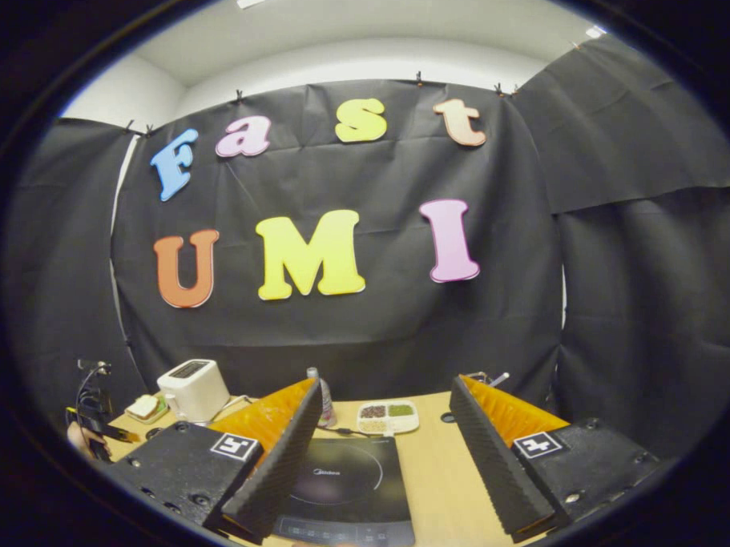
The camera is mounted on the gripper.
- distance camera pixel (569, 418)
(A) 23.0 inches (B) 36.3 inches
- A
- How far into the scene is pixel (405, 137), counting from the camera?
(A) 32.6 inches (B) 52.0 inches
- A
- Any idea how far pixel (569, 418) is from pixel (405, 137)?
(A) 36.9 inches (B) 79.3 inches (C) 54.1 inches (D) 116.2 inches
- C
